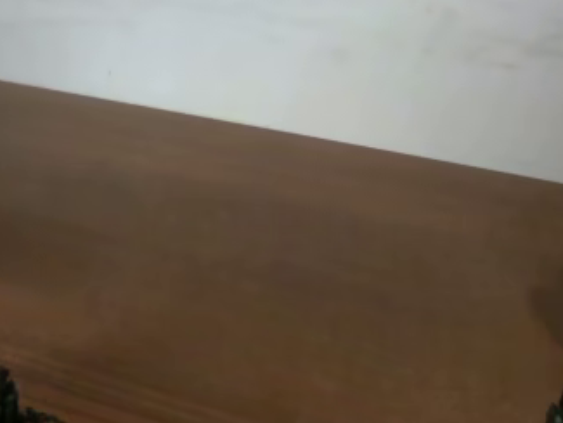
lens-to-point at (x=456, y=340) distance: 36.6 centimetres
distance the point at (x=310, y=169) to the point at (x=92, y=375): 31.2 centimetres
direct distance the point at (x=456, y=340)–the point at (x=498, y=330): 3.5 centimetres
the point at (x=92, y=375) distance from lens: 31.4 centimetres
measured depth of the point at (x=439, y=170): 58.8 centimetres
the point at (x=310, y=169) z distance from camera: 56.2 centimetres
